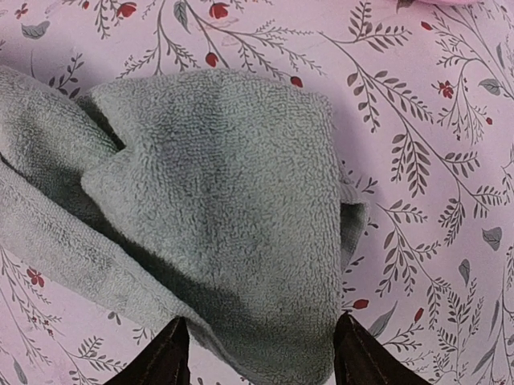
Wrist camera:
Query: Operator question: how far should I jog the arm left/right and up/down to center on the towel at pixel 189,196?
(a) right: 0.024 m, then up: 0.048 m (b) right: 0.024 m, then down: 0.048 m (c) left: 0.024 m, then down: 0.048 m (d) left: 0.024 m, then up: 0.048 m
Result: d
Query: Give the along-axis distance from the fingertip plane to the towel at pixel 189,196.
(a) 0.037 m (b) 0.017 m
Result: b
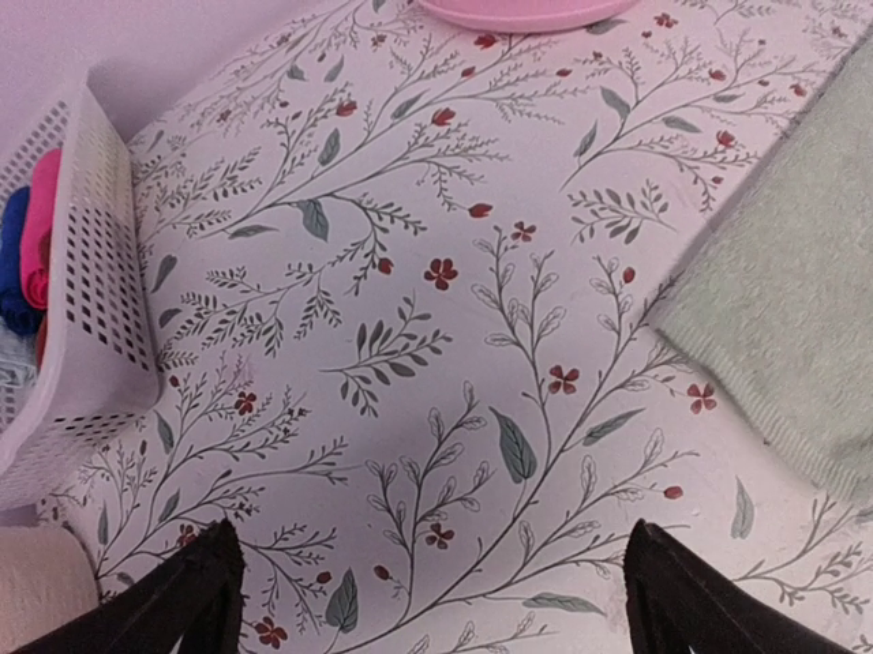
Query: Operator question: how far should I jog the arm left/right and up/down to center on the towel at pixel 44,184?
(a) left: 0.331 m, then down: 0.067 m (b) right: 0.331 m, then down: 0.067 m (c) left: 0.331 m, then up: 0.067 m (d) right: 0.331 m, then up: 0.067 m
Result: c
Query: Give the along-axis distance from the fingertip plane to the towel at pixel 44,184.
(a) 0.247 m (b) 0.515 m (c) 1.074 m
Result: a
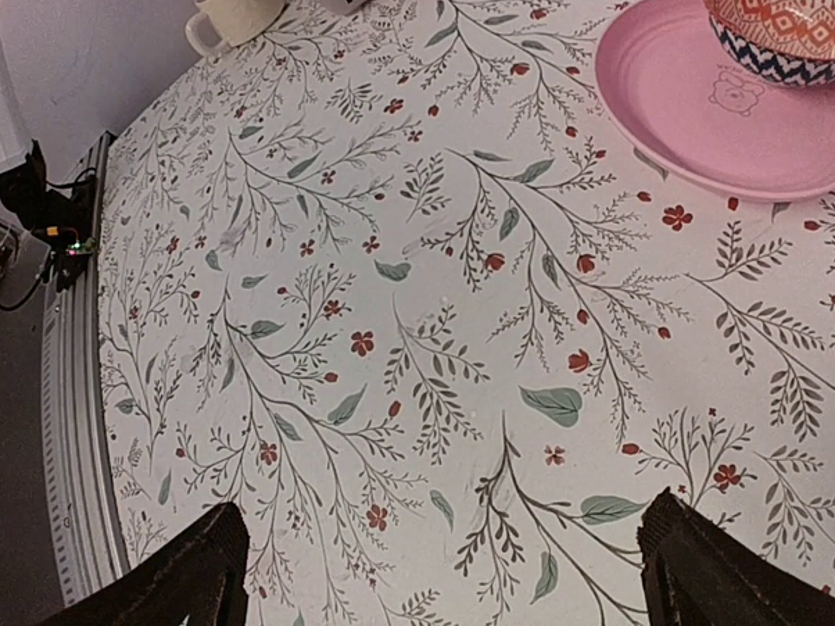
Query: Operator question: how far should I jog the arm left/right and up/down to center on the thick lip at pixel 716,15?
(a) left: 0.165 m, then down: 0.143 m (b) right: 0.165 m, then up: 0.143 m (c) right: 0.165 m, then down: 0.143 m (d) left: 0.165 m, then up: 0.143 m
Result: b
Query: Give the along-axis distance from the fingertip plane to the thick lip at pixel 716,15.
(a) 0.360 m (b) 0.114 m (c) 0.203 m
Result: c
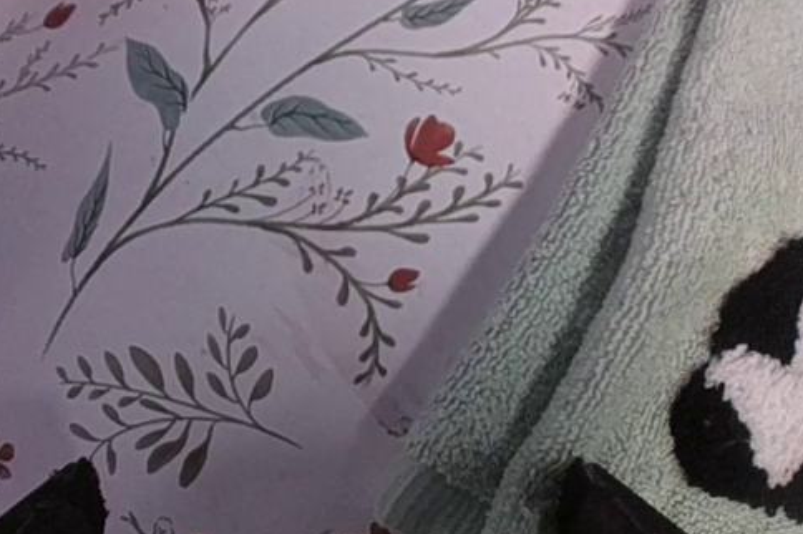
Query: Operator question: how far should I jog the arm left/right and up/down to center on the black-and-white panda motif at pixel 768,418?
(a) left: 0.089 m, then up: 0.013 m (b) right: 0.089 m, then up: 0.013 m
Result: b
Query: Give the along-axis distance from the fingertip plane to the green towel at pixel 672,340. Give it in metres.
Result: 0.012 m
